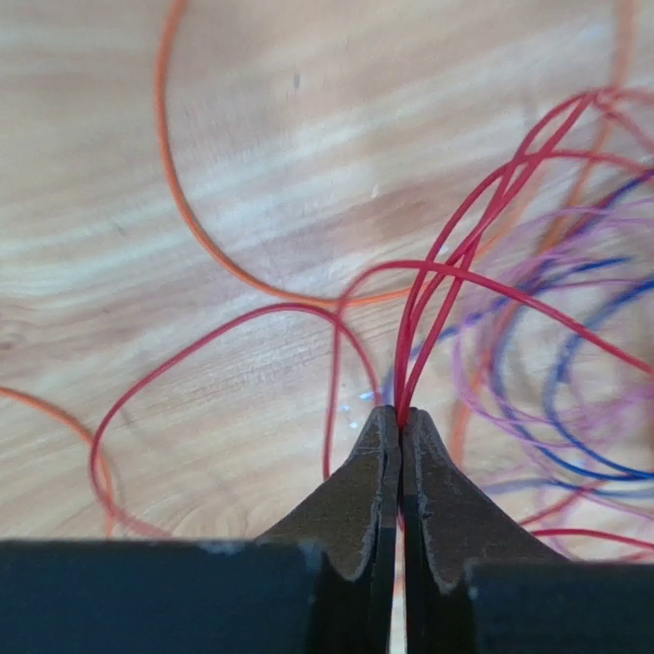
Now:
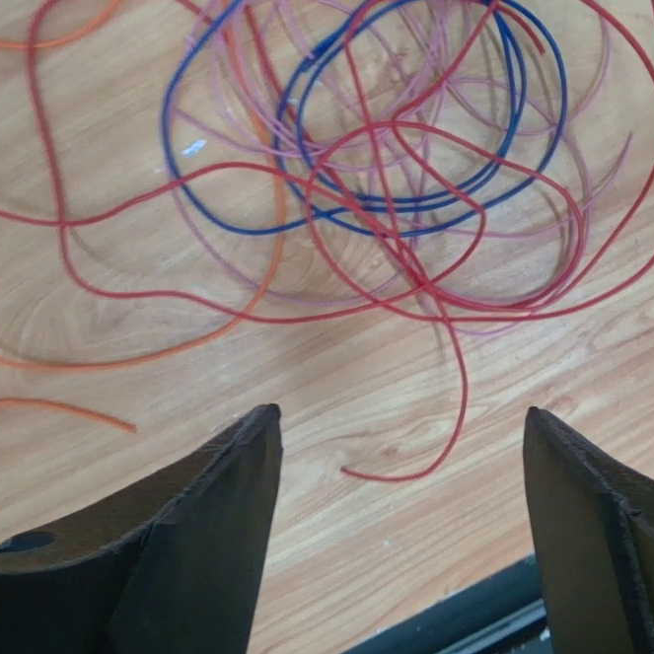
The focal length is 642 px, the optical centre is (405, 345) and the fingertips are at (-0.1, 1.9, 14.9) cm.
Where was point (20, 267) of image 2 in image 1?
[180, 478]
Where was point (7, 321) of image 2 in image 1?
[160, 521]
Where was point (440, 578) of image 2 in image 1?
out of view
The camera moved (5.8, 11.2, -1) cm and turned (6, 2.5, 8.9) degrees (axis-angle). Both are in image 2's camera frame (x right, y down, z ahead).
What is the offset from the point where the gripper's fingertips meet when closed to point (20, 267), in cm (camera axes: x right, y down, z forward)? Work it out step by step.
Match in image 1: (180, 478)
Lens distortion: small
Corrected for the turn = (180, 478) rotated by (-6, -2.5, -8.9) degrees = (170, 590)
Parallax in y = 590 − 267 = 323 px
Pixels from centre = 590 − 345 = 245 px
Depth = (focal length × move down − pixels from centre × move ahead) / parallax = (642 × 11.2 − 245 × (-1)) / 323 = (7190.4 − (-245)) / 323 = 7435.4 / 323 = 23.0 cm
Right of the camera = (x − centre x) × depth / focal length = (20 − 405) × 23.0 / 642 = -13.8 cm
Down from the camera = (y − centre y) × depth / focal length = (267 − 345) × 23.0 / 642 = -2.8 cm
From the fingertips = (right, down, depth) − fingertips = (-13.8, -2.8, 23.0) − (-0.1, 1.9, 14.9) = (-13.7, -4.7, 8.1) cm
Would the fingertips close on that exact spot? no
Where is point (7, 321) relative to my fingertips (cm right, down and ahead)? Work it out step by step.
Match in image 1: (160, 521)
Lens distortion: small
Corrected for the turn = (160, 521) rotated by (-6, -2.5, -8.9) degrees = (155, 640)
Parallax in y = 640 − 321 = 319 px
Pixels from centre = 640 − 345 = 295 px
Depth = (focal length × move down − pixels from centre × move ahead) / parallax = (642 × 11.2 − 295 × (-1)) / 319 = (7190.4 − (-295)) / 319 = 7485.4 / 319 = 23.5 cm
Right of the camera ≈ -14.8 cm
Down from the camera ≈ -0.9 cm
From the fingertips = (right, down, depth) − fingertips = (-14.8, -0.9, 23.5) − (-0.1, 1.9, 14.9) = (-14.7, -2.8, 8.6) cm
Would the fingertips close on that exact spot? no
